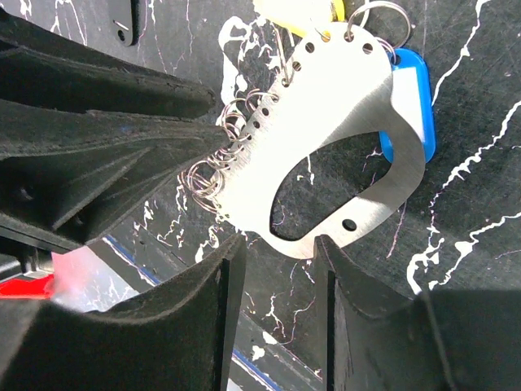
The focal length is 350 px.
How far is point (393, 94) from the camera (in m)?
0.14
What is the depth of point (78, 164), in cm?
12.8
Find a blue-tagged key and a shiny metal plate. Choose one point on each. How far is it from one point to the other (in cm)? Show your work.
Blue-tagged key: pixel (411, 99), depth ≈ 13.6 cm
Shiny metal plate: pixel (332, 106), depth ≈ 15.3 cm
Offset across the image ≈ 2.9 cm
Depth offset = 15.3 - 13.6 = 1.7 cm
Straight-line distance = √(offset across the image² + depth offset²) = √(2.9² + 1.7²) = 3.4 cm
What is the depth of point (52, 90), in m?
0.13
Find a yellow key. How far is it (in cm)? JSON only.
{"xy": [299, 16], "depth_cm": 14.6}
